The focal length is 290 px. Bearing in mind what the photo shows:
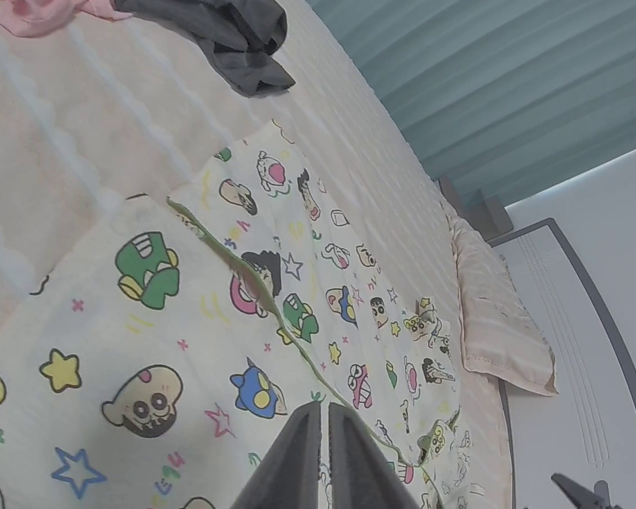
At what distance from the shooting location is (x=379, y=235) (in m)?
0.51

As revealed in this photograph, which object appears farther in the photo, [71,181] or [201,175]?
[201,175]

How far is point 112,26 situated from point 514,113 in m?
1.67

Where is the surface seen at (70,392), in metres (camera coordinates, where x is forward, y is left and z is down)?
(0.116, 0.129, 0.072)

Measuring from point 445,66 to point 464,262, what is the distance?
0.99 metres

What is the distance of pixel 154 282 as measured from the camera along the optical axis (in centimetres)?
17.8

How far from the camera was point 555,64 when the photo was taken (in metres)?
1.02

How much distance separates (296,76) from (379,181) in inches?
11.08

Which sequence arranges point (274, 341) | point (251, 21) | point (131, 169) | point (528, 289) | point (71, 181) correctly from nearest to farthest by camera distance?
1. point (71, 181)
2. point (131, 169)
3. point (274, 341)
4. point (251, 21)
5. point (528, 289)

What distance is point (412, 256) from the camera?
0.61m

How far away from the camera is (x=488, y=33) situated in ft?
3.44

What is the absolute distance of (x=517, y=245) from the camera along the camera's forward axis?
126.6cm

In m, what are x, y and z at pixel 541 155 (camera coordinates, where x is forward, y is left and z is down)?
(1.329, -1.229, -0.547)

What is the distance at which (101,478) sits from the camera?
10.7 cm

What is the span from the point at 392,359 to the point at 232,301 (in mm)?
253

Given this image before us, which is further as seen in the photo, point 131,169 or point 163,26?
point 163,26

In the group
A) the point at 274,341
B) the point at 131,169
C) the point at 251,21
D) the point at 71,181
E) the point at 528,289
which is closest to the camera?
the point at 71,181

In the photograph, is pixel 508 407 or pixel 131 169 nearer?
pixel 131 169

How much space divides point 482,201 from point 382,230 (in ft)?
4.64

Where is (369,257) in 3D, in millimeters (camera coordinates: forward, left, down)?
(423, -75, 5)

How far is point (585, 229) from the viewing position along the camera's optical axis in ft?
3.56

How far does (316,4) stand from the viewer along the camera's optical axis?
1153mm

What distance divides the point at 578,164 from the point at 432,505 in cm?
185.2
